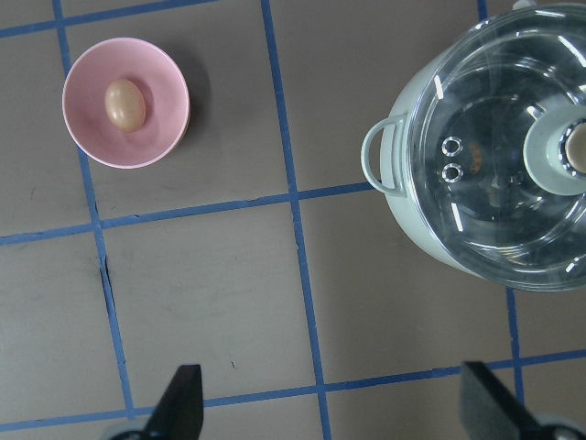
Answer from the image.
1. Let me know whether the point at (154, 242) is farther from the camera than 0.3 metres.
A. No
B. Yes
B
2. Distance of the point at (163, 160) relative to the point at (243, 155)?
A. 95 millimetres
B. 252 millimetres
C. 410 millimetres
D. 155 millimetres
A
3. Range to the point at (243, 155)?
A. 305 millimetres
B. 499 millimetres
B
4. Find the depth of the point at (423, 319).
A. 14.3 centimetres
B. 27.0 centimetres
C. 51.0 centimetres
C
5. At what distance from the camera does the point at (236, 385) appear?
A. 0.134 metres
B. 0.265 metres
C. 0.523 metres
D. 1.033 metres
C
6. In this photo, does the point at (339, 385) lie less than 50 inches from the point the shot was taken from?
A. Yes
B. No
A
